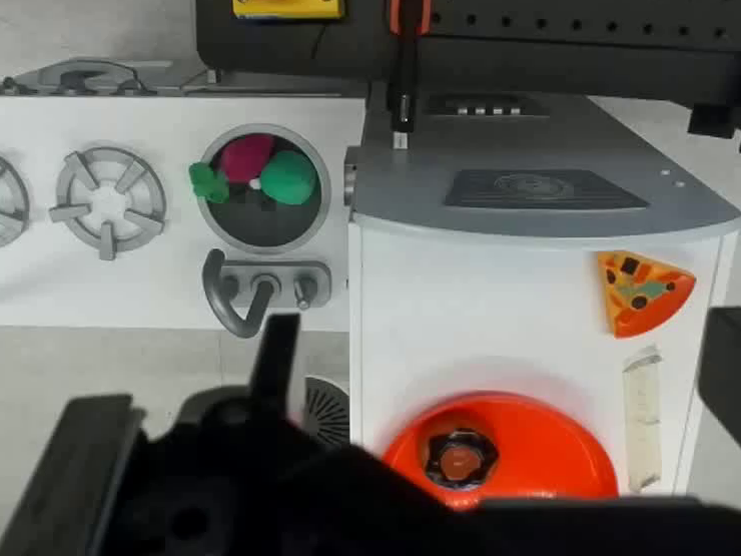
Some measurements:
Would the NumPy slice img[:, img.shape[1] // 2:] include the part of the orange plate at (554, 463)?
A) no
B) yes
B
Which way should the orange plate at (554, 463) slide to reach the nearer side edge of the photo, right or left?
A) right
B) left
A
